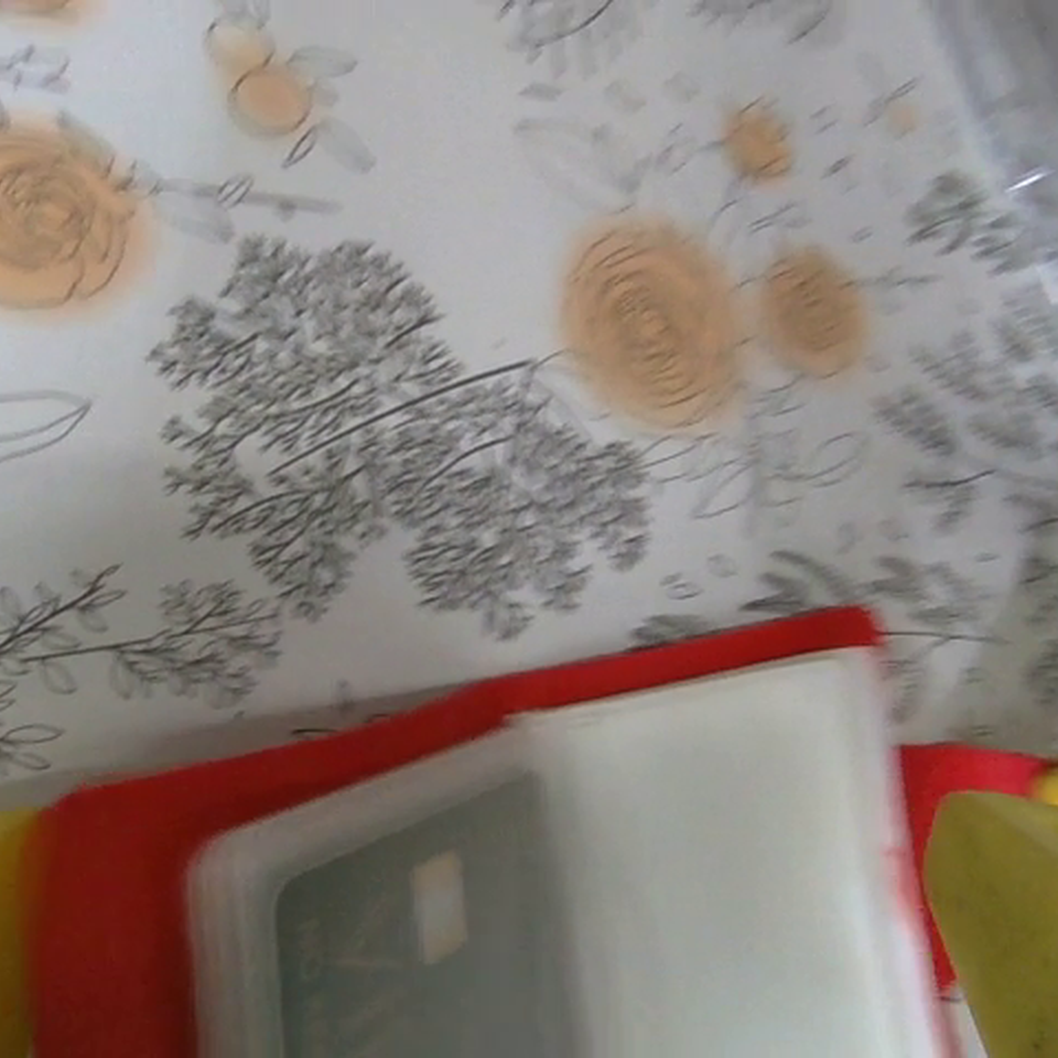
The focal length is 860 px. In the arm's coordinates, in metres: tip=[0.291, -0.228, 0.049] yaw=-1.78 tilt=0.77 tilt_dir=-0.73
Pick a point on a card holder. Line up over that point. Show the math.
Card holder: pixel (497, 882)
Where the gripper would land: (415, 817)
Gap right in the picture: about 0.013 m
Gap up in the picture: about -0.010 m
Picture right, in the arm's axes = (cos(yaw), sin(yaw)) = (cos(-1.78), sin(-1.78)) = (-0.208, -0.978)
Picture up, in the arm's axes = (-sin(yaw), cos(yaw)) = (0.978, -0.208)
Move = gap right * picture right + gap up * picture up = 0.013 * (-0.208, -0.978) + (-0.010) * (0.978, -0.208) = (-0.012, -0.011) m
New position = tip + move = (0.291, -0.228) + (-0.012, -0.011) = (0.279, -0.239) m
Length of the move = sqrt((-0.012)^2 + (-0.011)^2) = 0.016 m
Lined up before the move (within 0.02 m)? 0.016 < 0.02, so yes
